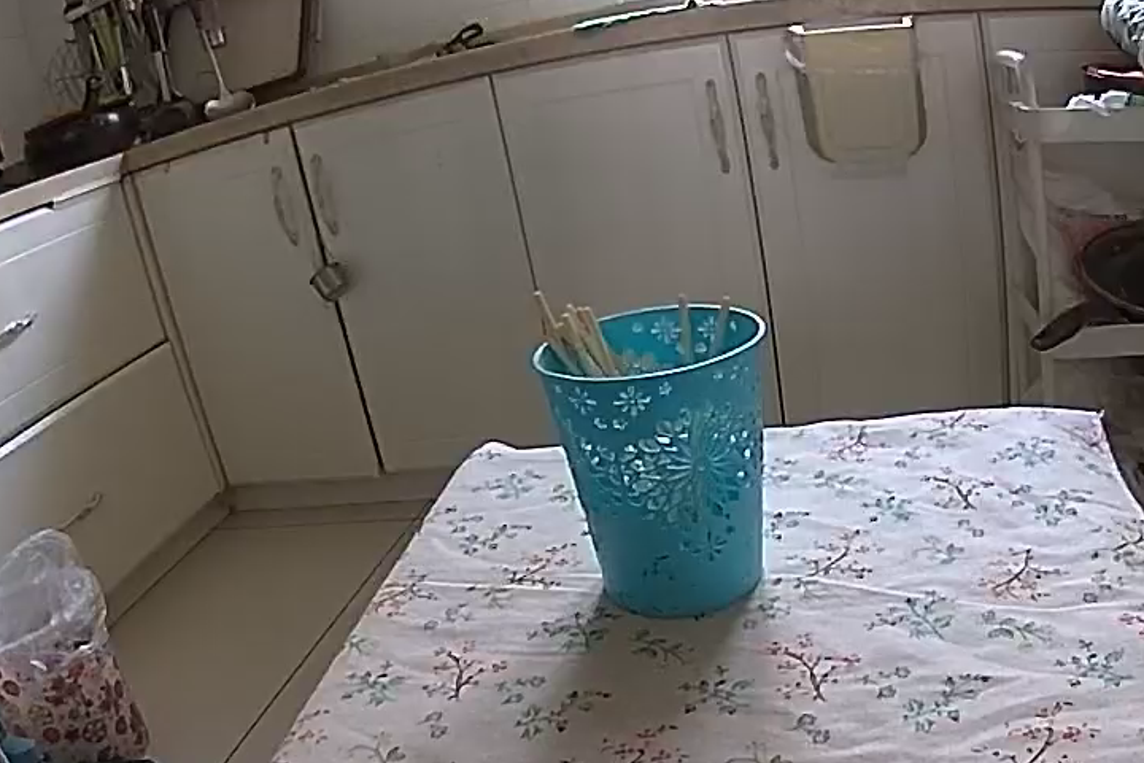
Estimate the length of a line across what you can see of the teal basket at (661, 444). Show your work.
Actual span ~ 19.6 cm
Edges: (645, 614), (651, 307)
Span in the image = sqrt((651 - 645)**2 + (614 - 307)**2) = 307 px
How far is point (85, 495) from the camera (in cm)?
158.0
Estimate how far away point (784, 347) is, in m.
1.504
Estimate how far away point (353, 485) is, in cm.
187.3
